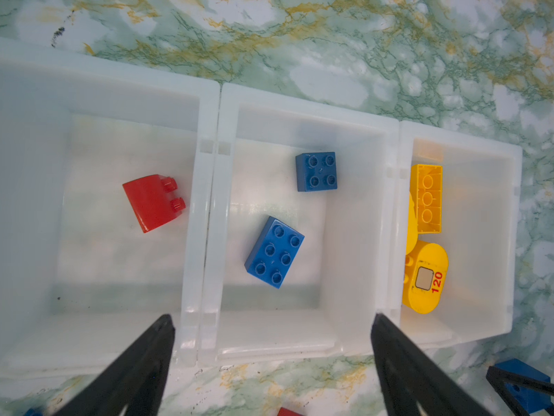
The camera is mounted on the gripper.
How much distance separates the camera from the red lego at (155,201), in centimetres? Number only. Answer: 15.2
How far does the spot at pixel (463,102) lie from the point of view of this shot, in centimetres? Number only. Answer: 27.4
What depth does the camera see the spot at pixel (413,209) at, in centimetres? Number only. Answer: 21.8
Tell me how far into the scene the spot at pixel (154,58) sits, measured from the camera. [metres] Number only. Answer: 0.185
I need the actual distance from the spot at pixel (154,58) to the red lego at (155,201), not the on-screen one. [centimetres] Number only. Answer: 11.9
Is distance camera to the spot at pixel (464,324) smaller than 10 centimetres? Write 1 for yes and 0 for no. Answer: 0
